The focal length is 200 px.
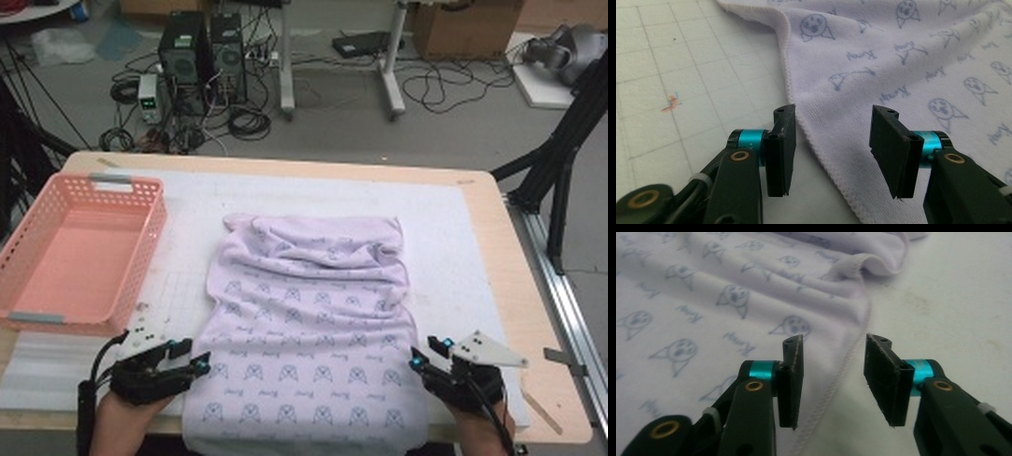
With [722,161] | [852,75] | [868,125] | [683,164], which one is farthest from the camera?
[852,75]

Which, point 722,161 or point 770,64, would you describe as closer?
point 722,161

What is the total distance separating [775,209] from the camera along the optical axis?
91 millimetres

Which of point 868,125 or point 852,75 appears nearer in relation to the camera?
point 868,125

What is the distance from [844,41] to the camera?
0.545 ft

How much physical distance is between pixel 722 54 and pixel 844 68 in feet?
0.28

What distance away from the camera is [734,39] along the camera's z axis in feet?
0.48

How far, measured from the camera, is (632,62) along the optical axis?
11.8cm

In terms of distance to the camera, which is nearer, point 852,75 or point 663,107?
point 663,107

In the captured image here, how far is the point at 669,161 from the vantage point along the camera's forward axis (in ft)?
0.30

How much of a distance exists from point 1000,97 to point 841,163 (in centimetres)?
17.7

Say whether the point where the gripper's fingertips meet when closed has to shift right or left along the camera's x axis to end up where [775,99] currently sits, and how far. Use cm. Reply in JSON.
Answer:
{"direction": "left", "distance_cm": 3.3}

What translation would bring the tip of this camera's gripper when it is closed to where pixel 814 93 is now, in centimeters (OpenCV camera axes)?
(-0.9, -1.8, 0.1)

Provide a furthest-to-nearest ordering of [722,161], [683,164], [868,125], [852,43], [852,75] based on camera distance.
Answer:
[852,43] → [852,75] → [868,125] → [683,164] → [722,161]

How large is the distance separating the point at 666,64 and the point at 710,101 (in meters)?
0.04

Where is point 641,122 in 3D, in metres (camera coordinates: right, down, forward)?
(-0.086, 0.005, 0.100)

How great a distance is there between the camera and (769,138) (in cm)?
6.8

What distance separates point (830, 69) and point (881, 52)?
5.8cm

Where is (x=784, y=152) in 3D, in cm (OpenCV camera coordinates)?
(-1.0, 1.4, 7.0)

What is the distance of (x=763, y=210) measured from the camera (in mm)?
89

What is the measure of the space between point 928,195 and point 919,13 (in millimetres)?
212

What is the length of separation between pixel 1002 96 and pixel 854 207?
0.607ft

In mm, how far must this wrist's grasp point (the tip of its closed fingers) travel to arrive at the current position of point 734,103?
57

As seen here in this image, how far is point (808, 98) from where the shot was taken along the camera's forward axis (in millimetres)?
111

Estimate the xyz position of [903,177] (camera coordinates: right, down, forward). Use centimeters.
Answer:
(3.1, 2.3, 6.9)

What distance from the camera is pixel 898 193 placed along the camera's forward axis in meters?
0.07

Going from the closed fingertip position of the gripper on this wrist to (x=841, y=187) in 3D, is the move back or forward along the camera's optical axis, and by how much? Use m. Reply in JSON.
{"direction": "back", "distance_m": 0.022}
